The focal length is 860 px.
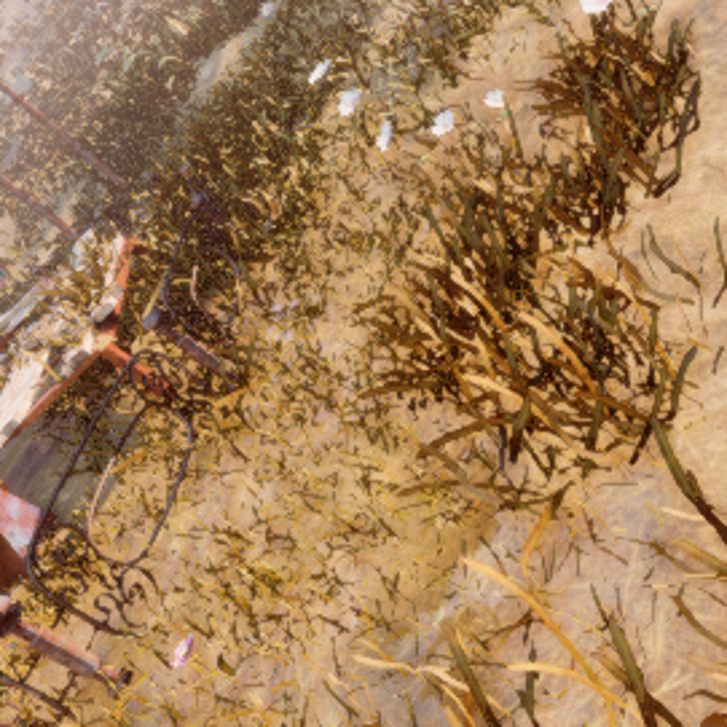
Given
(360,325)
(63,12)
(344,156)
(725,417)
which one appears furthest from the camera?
(63,12)

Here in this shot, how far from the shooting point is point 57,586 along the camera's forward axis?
19.3 feet

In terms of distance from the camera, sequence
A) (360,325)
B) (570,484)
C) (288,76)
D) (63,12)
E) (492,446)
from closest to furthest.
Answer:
1. (570,484)
2. (492,446)
3. (360,325)
4. (288,76)
5. (63,12)

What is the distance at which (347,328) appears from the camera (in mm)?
5207

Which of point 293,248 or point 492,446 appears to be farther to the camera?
point 293,248

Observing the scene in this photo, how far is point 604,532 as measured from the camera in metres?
2.81

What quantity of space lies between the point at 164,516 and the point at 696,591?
344cm

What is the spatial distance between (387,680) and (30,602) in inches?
137

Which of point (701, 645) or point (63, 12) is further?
point (63, 12)

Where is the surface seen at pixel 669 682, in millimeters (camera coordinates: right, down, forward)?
(796, 790, 2377)

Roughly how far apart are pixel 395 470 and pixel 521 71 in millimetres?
3064

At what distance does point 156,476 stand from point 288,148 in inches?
147

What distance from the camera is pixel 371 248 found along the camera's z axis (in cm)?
544

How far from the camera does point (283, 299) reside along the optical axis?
6.60 meters

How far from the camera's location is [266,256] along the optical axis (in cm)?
683

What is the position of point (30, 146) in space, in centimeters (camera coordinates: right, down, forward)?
(-1211, -812, 3139)

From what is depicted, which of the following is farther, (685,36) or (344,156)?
(344,156)

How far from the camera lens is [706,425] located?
2.70m

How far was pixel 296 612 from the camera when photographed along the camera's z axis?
356 cm

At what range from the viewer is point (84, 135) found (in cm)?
2217

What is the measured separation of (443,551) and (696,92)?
2.24 metres

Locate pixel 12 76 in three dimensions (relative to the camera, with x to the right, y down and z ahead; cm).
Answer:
(-1964, -1628, 4737)

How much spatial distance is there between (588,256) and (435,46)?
2569 millimetres
